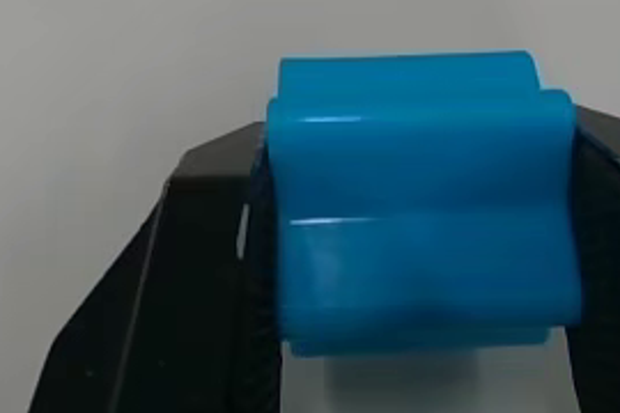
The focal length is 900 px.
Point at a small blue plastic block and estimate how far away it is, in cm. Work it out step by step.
Position in the image: (421, 200)
Edge pixels: (418, 57), (430, 350)
Size in the image = sqrt((430 - 418)**2 + (350 - 57)**2) = 293 px
Real size ~ 2.8 cm
Depth = focal length * real size / size in the image = 900 * 2.8 / 293 = 8.6 cm
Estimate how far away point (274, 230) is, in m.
0.088
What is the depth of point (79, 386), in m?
0.062
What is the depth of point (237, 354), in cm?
6.4
